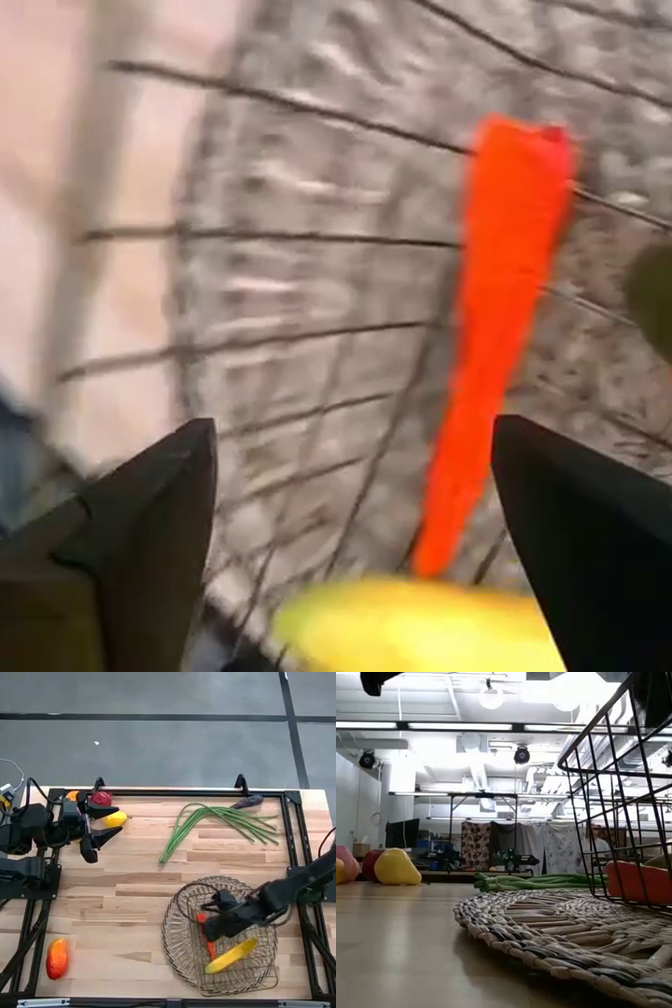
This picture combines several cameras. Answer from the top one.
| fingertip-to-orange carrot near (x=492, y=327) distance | 9.5cm |
